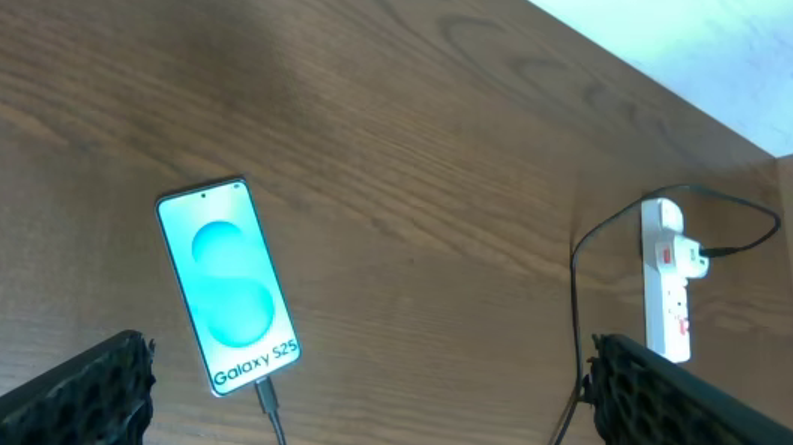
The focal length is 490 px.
The physical length of the phone comes to roughly 14.6 centimeters.
A gripper closing on the phone needs an opening of about 6.8 centimeters.
